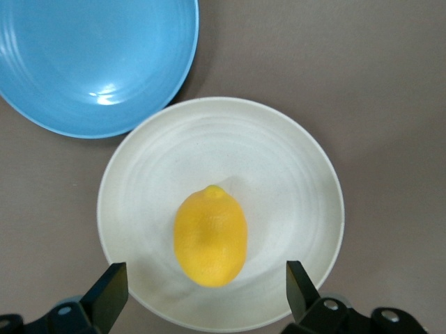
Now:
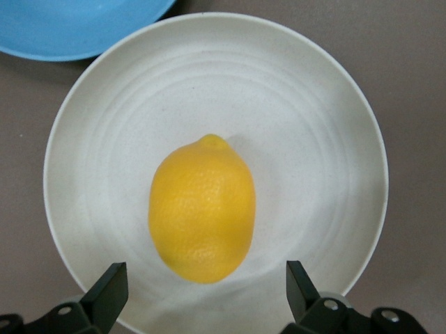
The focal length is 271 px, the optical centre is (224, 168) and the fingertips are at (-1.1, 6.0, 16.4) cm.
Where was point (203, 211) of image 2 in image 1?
[210, 243]
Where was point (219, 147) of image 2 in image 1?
[218, 196]
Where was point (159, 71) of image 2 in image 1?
[171, 134]
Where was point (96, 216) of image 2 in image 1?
[134, 240]
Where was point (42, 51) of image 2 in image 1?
[87, 131]
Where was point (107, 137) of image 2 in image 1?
[137, 184]
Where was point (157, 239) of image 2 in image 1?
[180, 260]
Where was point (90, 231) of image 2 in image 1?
[131, 250]
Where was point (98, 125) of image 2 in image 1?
[130, 176]
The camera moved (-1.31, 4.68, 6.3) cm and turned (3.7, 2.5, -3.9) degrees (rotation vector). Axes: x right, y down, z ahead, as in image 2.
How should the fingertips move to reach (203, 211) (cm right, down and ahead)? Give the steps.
Same point in image 1: (210, 243)
Lens distortion: small
Without the rotation = (210, 243) rotated by (-3.7, -2.5, 3.9) degrees = (192, 261)
Disparity in y = 261 − 211 = 50 px
Pixels from centre = 261 − 168 = 93 px
Depth = (focal length × move down − pixels from centre × move ahead) / disparity = (271 × 4.68 − 93 × 6.3) / 50 = (1268.28 − 585.9) / 50 = 682.38 / 50 = 13.6 cm
Right of the camera = (x − centre x) × depth / focal length = (203 − 224) × 13.6 / 271 = -1.1 cm
Down from the camera = (y − centre y) × depth / focal length = (211 − 168) × 13.6 / 271 = 2.2 cm
From the fingertips = (right, down, depth) − fingertips = (-1.1, 2.2, 13.6) − (-1.1, 6.0, 16.4) = (0.0, -3.8, -2.8) cm
Is that point where the fingertips would close? no
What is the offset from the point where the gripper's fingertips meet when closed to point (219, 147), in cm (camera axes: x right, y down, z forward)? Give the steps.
Same point in image 1: (218, 196)
Lens distortion: small
Without the rotation = (218, 196) rotated by (-3.7, -2.5, 3.9) degrees = (204, 213)
Disparity in y = 213 − 147 = 66 px
Pixels from centre = 213 − 168 = 45 px
Depth = (focal length × move down − pixels from centre × move ahead) / disparity = (271 × 4.68 − 45 × 6.3) / 66 = (1268.28 − 283.5) / 66 = 984.78 / 66 = 14.9 cm
Right of the camera = (x − centre x) × depth / focal length = (219 − 224) × 14.9 / 271 = -0.3 cm
Down from the camera = (y − centre y) × depth / focal length = (147 − 168) × 14.9 / 271 = -1.2 cm
From the fingertips = (right, down, depth) − fingertips = (-0.3, -1.2, 14.9) − (-1.1, 6.0, 16.4) = (0.8, -7.2, -1.5) cm
Is that point where the fingertips would close? no
